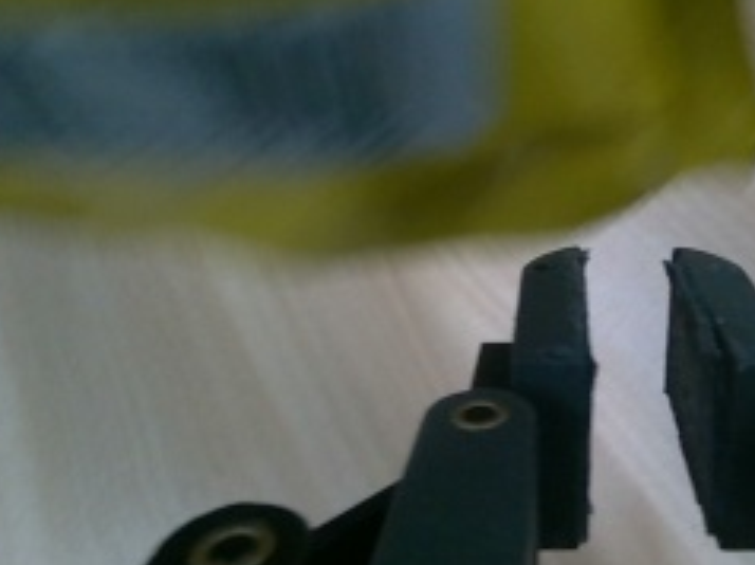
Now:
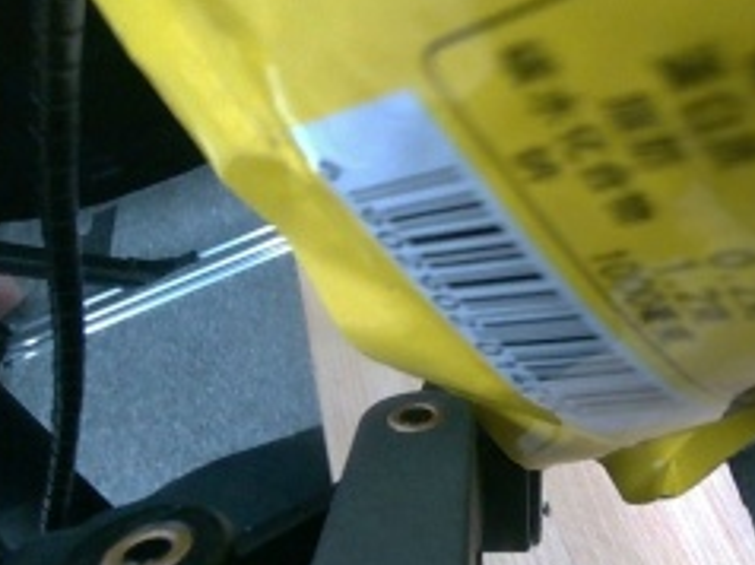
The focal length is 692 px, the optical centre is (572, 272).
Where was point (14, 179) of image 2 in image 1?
out of view
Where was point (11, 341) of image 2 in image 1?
out of view
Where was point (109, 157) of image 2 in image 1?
out of view
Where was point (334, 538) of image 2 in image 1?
on the gripper
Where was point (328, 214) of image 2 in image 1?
moved
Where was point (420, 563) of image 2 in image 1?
on the gripper
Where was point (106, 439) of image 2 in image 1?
out of view
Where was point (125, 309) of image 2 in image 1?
out of view
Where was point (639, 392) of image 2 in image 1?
moved
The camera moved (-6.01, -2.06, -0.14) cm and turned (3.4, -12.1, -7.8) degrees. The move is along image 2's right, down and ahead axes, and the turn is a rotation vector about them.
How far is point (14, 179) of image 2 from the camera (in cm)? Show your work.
In image 1: out of view, so can't triangulate
Estimated depth ≈ 114.2 cm
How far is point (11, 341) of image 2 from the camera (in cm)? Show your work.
In image 1: out of view, so can't triangulate
Estimated depth ≈ 119.9 cm
